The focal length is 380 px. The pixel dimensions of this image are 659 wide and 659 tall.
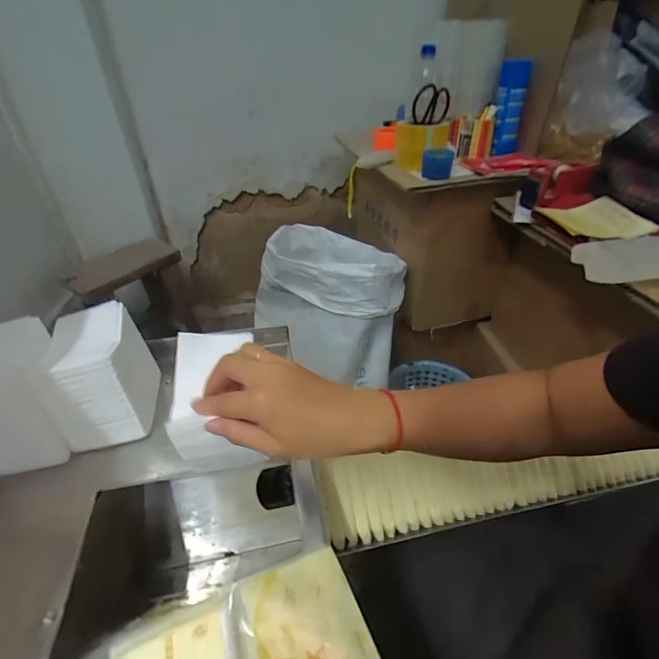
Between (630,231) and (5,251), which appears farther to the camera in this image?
(5,251)

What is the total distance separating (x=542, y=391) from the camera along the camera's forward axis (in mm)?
332

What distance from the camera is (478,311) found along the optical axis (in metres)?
1.13

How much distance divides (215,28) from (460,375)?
3.453 ft

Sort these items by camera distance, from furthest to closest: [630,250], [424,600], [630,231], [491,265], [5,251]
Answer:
[5,251] → [491,265] → [630,231] → [630,250] → [424,600]

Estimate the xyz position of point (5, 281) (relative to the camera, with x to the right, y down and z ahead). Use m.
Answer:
(-1.226, -0.183, 1.446)

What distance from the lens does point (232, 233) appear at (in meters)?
1.64

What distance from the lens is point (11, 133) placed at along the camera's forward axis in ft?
3.65

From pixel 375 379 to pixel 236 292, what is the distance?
103.8 cm

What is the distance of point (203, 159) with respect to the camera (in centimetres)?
134.3

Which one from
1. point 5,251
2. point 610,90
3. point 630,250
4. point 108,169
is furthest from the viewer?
point 5,251

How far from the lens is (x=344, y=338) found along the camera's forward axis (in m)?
0.90

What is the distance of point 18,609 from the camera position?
306 millimetres

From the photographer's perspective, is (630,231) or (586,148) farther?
(586,148)

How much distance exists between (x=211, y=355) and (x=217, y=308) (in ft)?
4.86

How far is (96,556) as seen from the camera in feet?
1.34

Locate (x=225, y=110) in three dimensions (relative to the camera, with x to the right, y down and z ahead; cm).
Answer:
(-30.6, -64.2, 112.0)

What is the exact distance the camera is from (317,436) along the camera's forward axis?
275 millimetres

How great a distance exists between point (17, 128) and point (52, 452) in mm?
1203

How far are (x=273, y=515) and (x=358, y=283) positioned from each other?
0.49 m

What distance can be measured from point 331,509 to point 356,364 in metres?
0.54

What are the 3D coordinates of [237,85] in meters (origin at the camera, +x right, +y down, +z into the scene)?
(-0.238, -0.634, 0.993)

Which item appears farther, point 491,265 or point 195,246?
point 195,246
